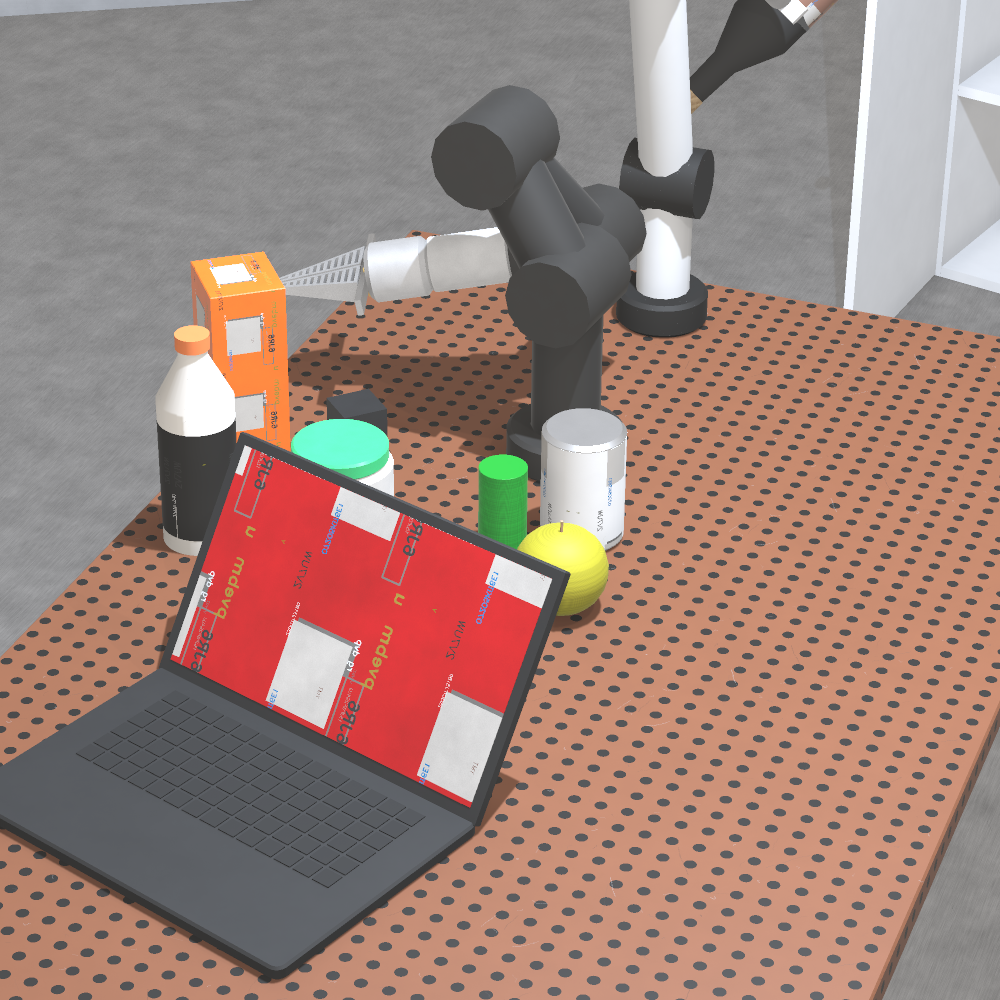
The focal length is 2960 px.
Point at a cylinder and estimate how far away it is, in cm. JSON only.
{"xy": [503, 499], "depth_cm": 255.0}
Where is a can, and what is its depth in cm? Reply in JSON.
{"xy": [584, 472], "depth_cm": 254.6}
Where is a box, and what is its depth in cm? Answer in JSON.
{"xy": [247, 338], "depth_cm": 261.3}
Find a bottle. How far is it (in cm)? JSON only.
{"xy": [193, 439], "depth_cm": 252.6}
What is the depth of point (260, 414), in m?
2.656
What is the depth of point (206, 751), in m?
2.317
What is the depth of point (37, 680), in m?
2.421
